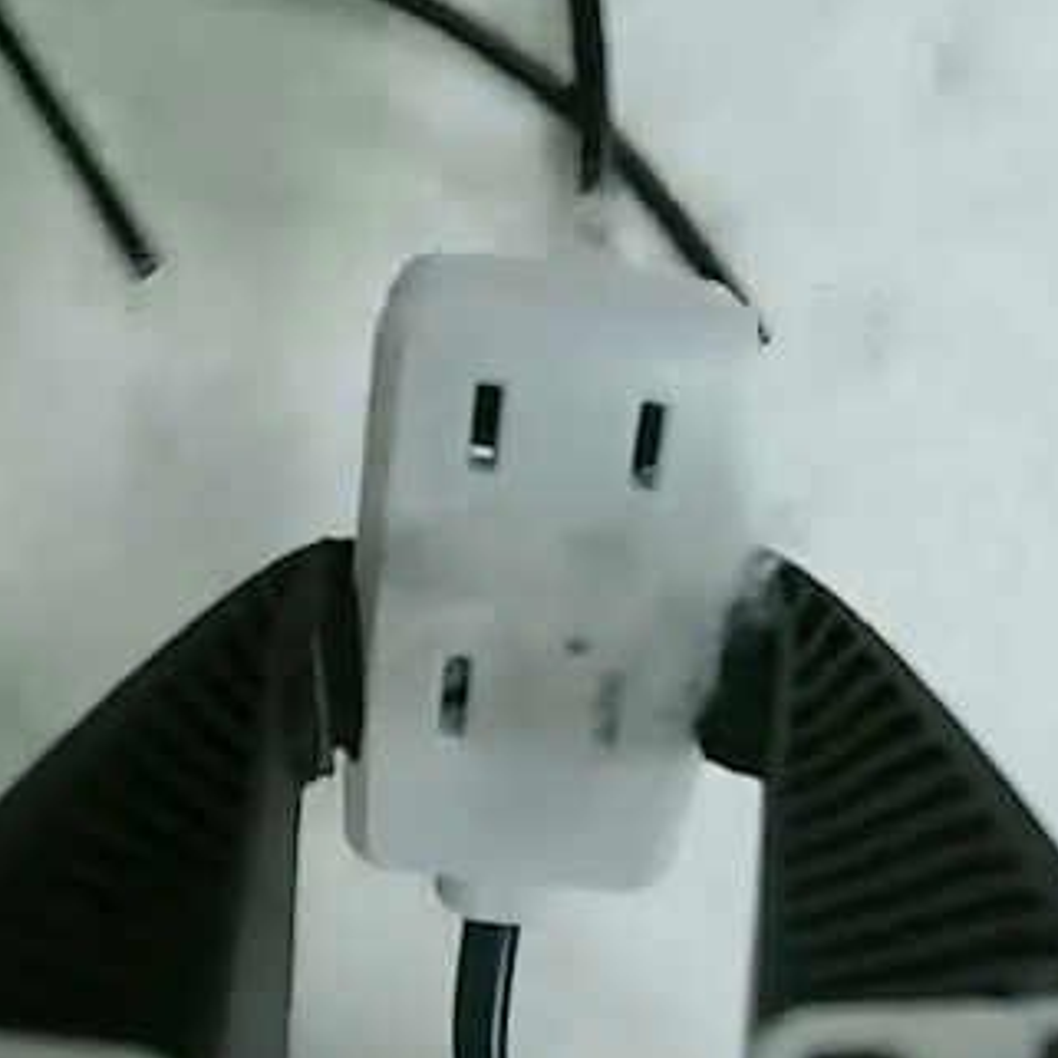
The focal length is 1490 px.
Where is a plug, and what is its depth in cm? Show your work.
Location: (558, 519)
Opposite edges: (359, 581), (734, 598)
Apparent size = √((734 − 359)² + (598 − 581)²) = 375 px
True size ≈ 3.2 cm
Distance = focal length × true size / apparent size = 1490 × 3.2 / 375 = 12.7 cm
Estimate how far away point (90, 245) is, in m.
0.205
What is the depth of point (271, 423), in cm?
21.1
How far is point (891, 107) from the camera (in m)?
0.194
